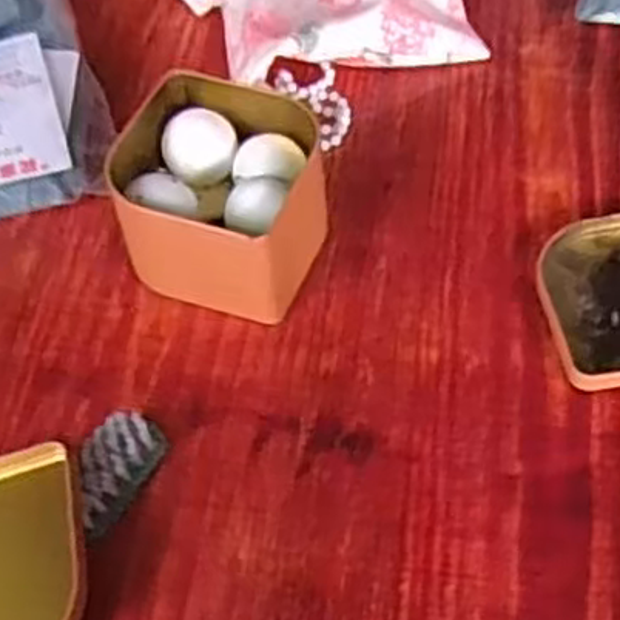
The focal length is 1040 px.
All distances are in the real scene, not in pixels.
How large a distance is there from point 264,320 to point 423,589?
160mm

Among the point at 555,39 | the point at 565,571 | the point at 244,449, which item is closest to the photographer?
the point at 565,571

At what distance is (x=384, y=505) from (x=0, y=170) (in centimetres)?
28.1

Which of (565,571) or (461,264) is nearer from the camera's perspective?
(565,571)

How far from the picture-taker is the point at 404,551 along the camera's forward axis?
43.9cm

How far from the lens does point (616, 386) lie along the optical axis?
0.48 metres

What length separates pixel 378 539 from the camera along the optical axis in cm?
44.3

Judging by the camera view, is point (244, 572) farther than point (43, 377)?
No

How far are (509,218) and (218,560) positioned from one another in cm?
24.2

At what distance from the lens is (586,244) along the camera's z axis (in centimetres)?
53.4

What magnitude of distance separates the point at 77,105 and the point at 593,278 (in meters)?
0.30

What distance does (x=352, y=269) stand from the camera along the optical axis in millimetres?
541

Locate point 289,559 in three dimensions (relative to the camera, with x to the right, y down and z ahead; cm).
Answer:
(-0.9, 10.7, 44.0)

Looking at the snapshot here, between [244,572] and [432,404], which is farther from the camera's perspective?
[432,404]

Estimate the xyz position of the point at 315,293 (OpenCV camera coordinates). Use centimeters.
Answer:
(0.3, -0.8, 53.3)

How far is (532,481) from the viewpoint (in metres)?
0.45

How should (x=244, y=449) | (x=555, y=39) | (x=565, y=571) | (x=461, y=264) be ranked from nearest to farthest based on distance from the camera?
(x=565, y=571) < (x=244, y=449) < (x=461, y=264) < (x=555, y=39)

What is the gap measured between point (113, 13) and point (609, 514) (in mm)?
457

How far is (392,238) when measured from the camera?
0.55m

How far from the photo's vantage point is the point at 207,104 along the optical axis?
561mm

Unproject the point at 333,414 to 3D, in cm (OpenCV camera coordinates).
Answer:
(1.1, 4.9, 48.6)

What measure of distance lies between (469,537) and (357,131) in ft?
0.87

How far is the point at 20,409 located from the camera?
1.648 feet
